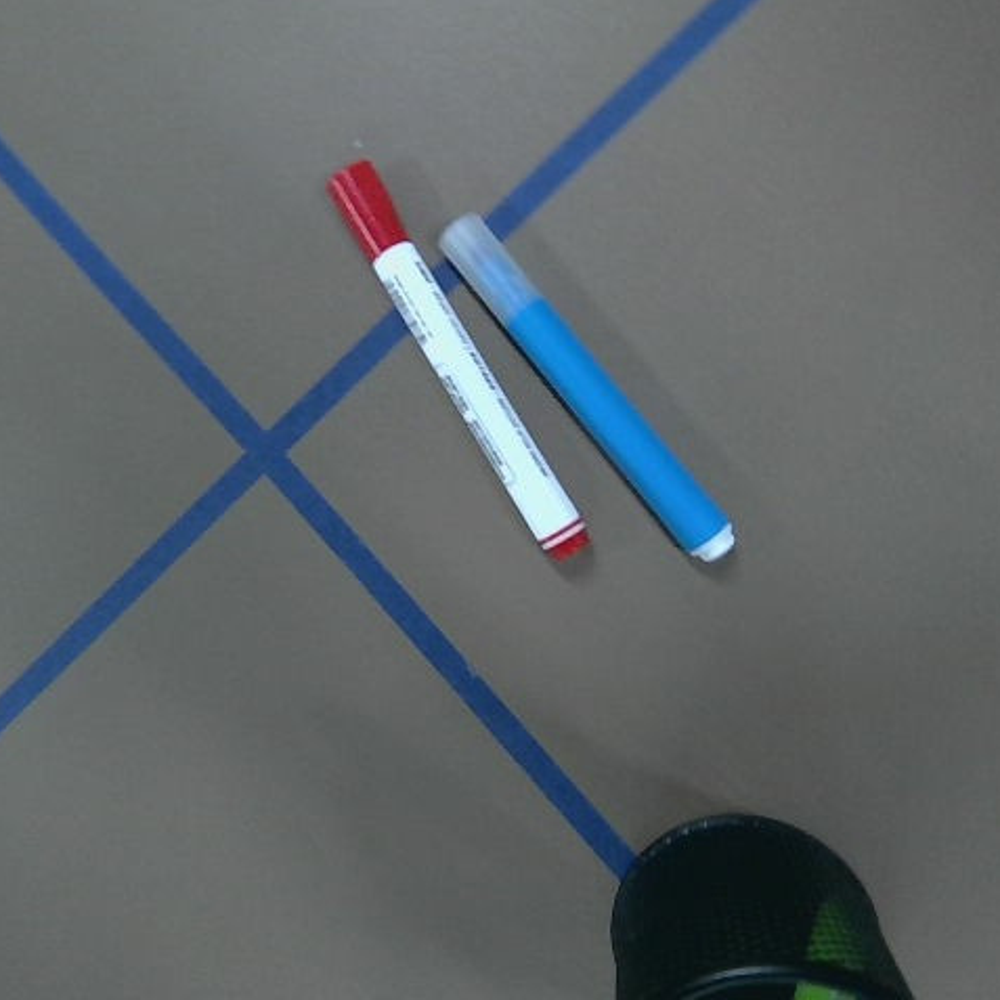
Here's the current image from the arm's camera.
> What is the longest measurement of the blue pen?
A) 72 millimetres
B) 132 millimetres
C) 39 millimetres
B) 132 millimetres
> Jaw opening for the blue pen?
15 millimetres
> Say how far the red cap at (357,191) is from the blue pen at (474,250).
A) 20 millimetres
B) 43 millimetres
B) 43 millimetres
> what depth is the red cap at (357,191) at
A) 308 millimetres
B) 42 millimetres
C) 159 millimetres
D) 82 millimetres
A) 308 millimetres
